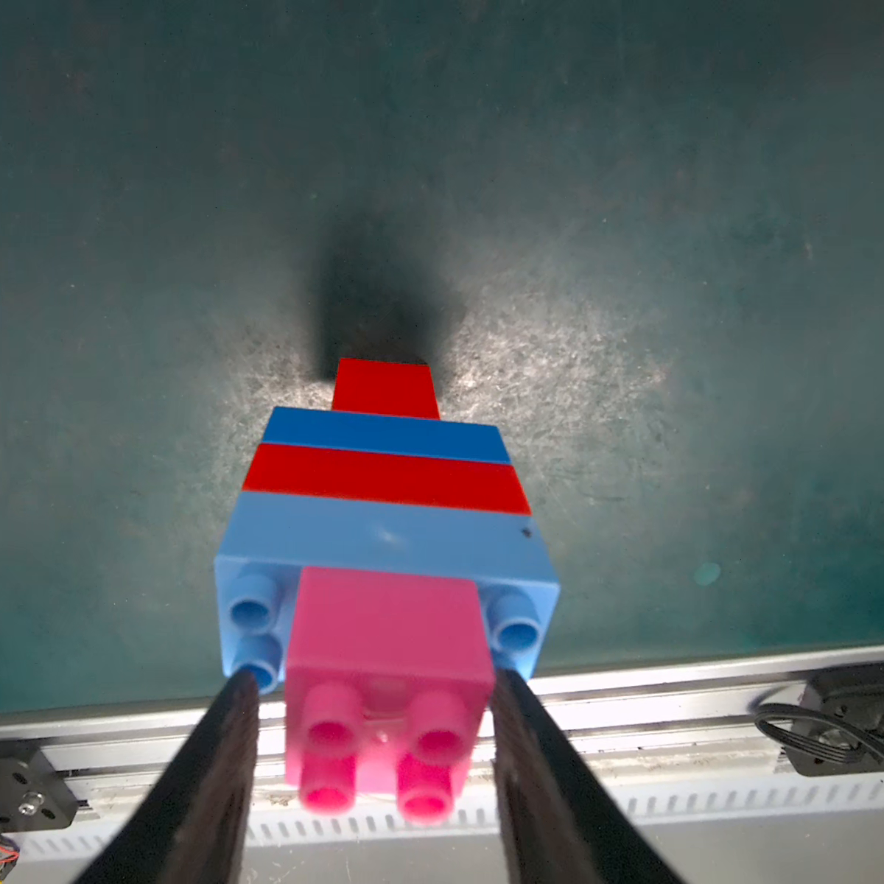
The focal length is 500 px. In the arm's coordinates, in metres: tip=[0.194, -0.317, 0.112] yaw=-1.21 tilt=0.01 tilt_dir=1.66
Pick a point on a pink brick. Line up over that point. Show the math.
Pink brick: pixel (388, 635)
Spot straight below the gripper: (374, 711)
Offset right in the image ≈ 0.002 m
Offset up in the image ≈ 0.025 m
Image right, in the arm's axes = (cos(yaw), sin(yaw)) = (cos(-1.21), sin(-1.21)) = (0.353, -0.936)
Image up, in the arm's axes = (-sin(yaw), cos(yaw)) = (0.936, 0.353)
Move = offset right × image right + offset up × image up = 0.002 × (0.353, -0.936) + 0.025 × (0.936, 0.353) = (0.024, 0.007) m
Goal = tip + move = (0.194, -0.317) + (0.024, 0.007) = (0.218, -0.310) m
Length of the move = √(0.024² + 0.007²) = 0.025 m
Lined up before the move (within 0.02 m)? 0.025 ≥ 0.02, so no
